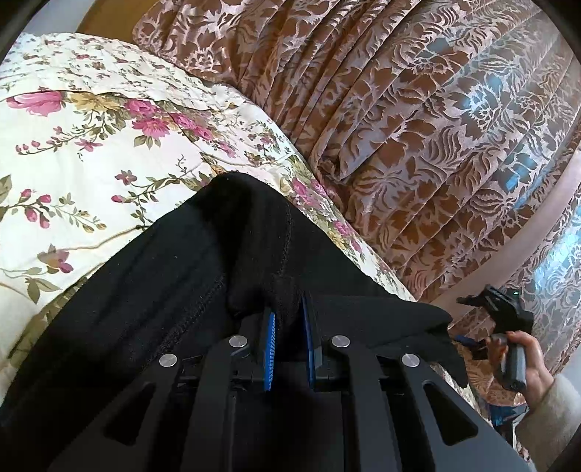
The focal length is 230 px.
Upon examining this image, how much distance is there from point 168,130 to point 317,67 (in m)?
0.339

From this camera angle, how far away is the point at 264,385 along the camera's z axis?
6.2 centimetres

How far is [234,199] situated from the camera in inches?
5.99

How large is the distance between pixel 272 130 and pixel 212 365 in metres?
0.435

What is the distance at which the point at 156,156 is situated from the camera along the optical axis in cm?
15.6

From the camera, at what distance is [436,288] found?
1.771ft

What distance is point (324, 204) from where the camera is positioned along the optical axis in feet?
1.367

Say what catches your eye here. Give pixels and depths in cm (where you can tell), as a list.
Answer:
- cream bedspread [104,173]: 10.2 cm
- cream fuzzy sleeve [554,412]

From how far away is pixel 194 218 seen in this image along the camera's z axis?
0.459 ft

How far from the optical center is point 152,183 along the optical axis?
5.42 inches

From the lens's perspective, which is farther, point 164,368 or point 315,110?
point 315,110

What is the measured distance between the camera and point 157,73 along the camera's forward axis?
275 mm

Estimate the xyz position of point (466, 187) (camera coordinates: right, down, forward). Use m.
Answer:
(0.391, -0.110, 0.387)

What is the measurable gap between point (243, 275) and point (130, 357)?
7.6 cm

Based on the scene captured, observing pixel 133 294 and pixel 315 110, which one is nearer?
pixel 133 294

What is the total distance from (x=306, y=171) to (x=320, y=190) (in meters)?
0.049

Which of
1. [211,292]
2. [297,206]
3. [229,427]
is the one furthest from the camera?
[297,206]

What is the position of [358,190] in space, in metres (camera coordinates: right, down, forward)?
(0.146, -0.099, 0.467)
